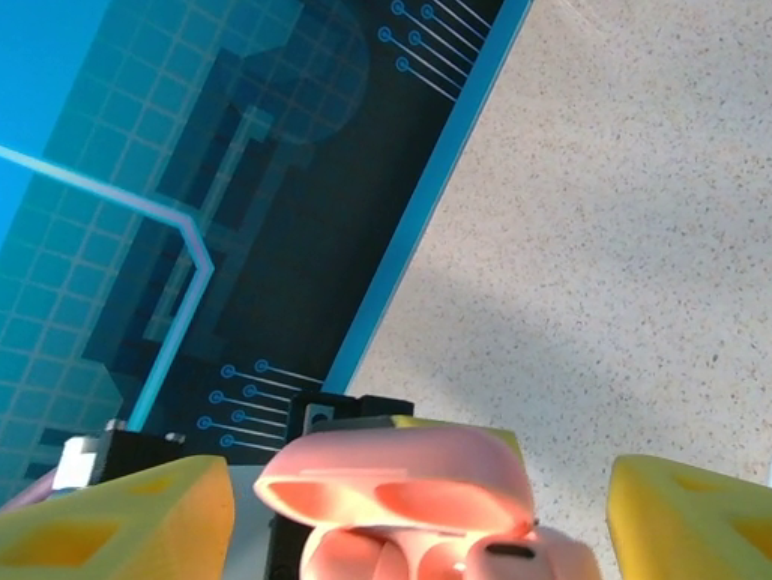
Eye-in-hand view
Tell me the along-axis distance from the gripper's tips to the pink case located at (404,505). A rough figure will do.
1 inch
